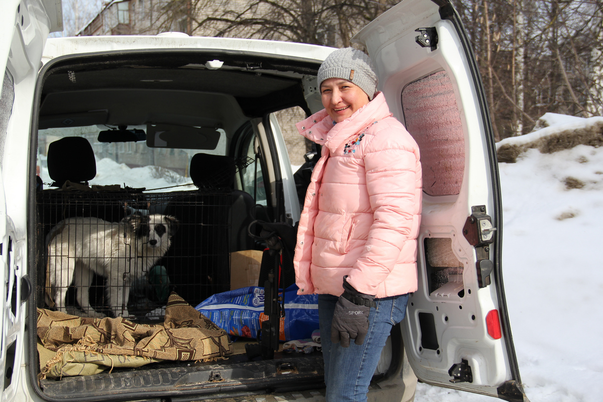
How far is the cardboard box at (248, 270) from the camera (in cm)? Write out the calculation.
Endpoints: (246, 250), (246, 286)
Actual size: about 30.2 cm
Apparent size = 286 - 250 = 36 px
Focal length: about 460 px
Depth = focal length * actual size / apparent size = 460 * 30.2 / 36 = 385.9 cm
